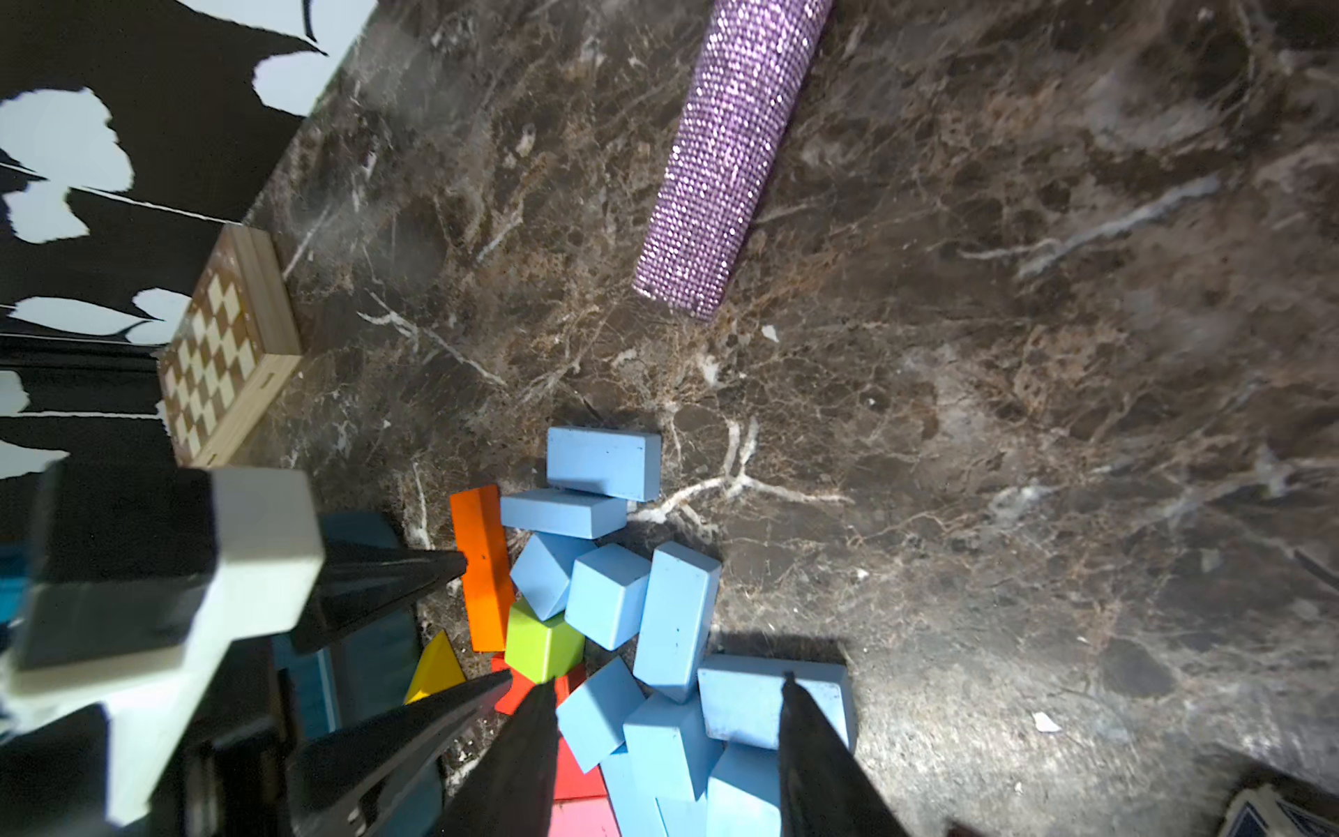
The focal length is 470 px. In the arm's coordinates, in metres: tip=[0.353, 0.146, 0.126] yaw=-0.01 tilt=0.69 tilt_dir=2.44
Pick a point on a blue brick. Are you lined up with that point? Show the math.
Blue brick: pixel (685, 573)
Spot straight below the gripper: (816, 553)
Gap right in the image ~ -0.053 m
Gap up in the image ~ -0.014 m
Image right, in the arm's axes = (cos(yaw), sin(yaw)) = (cos(-0.01), sin(-0.01)) = (1.000, -0.010)
Image up, in the arm's axes = (-sin(yaw), cos(yaw)) = (0.010, 1.000)
Move = gap right * image right + gap up * image up = -0.053 * (1.000, -0.010) + (-0.014) * (0.010, 1.000) = (-0.053, -0.013) m
New position = tip + move = (0.353, 0.146) + (-0.053, -0.013) = (0.300, 0.133) m
Length of the move = sqrt((-0.053)**2 + (-0.013)**2) = 0.055 m
Lined up (within 0.02 m)? 0.055 >= 0.02, so no
